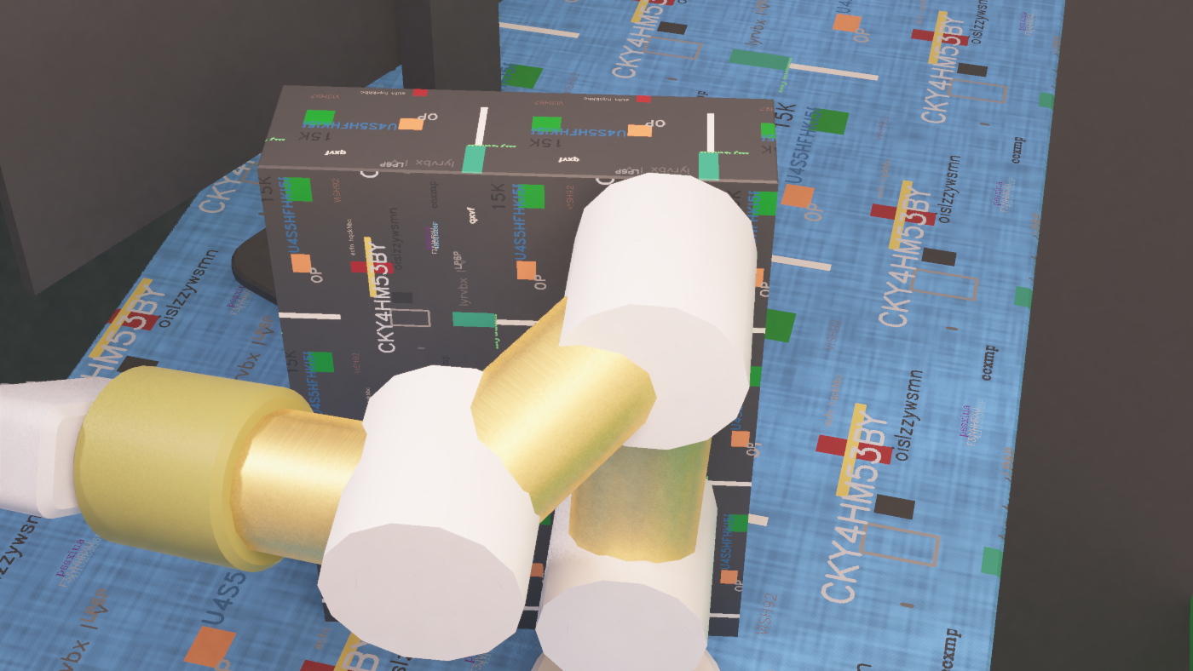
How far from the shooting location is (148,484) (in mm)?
631

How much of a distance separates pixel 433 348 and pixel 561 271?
0.232 feet

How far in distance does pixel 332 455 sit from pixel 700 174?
184 mm

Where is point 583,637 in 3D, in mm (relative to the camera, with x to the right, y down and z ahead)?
(-5, 123, 721)

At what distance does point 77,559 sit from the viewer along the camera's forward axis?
0.905m

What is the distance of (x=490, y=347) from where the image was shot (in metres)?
0.749

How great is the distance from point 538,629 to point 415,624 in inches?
5.02

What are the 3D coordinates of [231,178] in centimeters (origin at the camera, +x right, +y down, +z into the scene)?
(-23.6, -10.2, 114.9)

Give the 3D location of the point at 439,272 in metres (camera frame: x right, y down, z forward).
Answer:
(-0.064, -0.026, 0.723)

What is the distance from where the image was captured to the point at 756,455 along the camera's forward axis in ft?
3.158

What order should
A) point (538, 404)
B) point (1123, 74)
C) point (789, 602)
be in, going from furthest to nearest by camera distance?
point (1123, 74), point (789, 602), point (538, 404)

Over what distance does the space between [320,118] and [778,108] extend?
0.553 meters

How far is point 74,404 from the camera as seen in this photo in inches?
25.63

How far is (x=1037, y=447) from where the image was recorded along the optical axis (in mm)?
2231

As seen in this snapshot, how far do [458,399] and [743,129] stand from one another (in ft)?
0.591

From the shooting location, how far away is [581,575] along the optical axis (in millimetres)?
704

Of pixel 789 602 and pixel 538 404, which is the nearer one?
pixel 538 404

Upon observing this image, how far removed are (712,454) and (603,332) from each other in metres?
0.189

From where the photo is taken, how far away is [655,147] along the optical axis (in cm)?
70.2

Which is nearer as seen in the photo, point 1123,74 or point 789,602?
point 789,602

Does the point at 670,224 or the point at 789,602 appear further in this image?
the point at 789,602

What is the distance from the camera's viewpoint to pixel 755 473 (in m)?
0.953

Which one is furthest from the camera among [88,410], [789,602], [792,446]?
[792,446]
